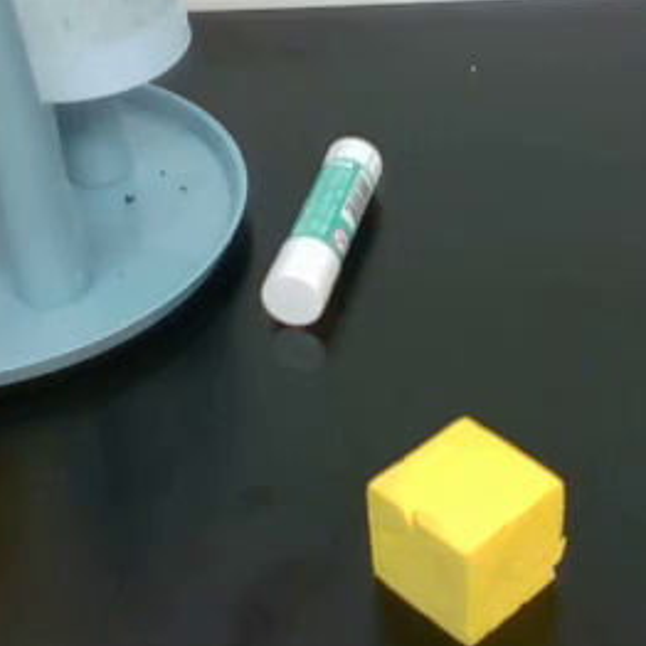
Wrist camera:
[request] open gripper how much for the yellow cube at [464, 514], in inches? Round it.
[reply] 2
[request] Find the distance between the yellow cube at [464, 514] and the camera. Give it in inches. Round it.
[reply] 15
